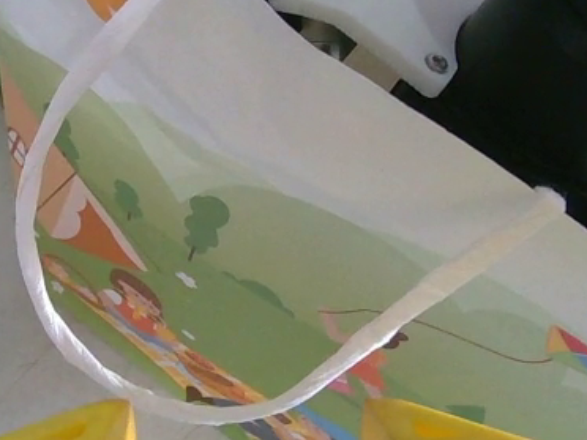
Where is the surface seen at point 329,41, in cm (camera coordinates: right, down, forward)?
(1.0, -5.1, 17.6)

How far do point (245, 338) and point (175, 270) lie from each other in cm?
3.3

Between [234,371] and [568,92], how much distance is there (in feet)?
0.528

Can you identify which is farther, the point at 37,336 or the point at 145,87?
the point at 37,336

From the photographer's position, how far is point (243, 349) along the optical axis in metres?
0.221

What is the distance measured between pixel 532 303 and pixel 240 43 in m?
0.076

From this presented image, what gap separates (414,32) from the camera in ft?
0.540

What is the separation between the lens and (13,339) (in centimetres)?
31.3

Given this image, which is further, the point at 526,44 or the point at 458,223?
the point at 526,44

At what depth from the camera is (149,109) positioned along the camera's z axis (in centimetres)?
14.6

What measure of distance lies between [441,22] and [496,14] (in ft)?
0.073

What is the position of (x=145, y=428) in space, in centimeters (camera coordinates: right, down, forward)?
(-7.6, 10.6, 31.4)

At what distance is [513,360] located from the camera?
14.0 cm

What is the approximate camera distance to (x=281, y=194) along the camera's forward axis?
0.140 m

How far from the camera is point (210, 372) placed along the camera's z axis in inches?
10.44

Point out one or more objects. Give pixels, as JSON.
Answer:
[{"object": "handle", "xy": [27, 218]}]

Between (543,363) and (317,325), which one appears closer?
(543,363)

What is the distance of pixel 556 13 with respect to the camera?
5.15 inches
